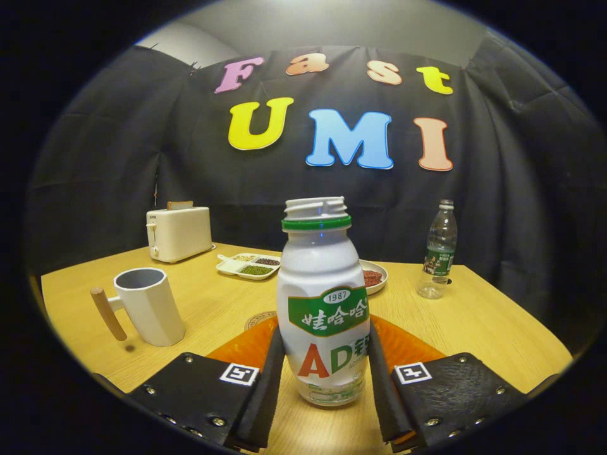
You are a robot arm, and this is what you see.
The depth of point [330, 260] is 9.8 centimetres.
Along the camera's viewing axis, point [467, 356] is 5.2 centimetres out.
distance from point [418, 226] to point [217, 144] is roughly 110.9 centimetres
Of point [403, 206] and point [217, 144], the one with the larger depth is point [217, 144].
